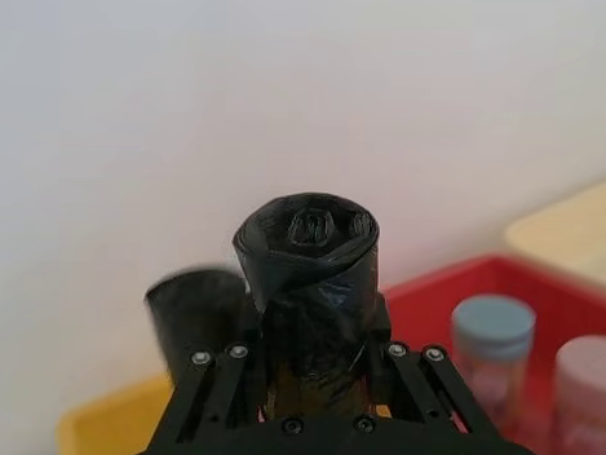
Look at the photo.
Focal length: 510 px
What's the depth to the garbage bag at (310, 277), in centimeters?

Approximately 14.3cm.

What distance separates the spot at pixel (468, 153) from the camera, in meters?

Depth: 0.418m.

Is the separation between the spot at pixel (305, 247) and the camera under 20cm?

yes

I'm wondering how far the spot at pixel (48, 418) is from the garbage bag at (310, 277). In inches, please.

Just about 10.6in.

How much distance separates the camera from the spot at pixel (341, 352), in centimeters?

Around 15.3cm.

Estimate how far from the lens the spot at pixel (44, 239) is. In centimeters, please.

28.8cm from the camera.

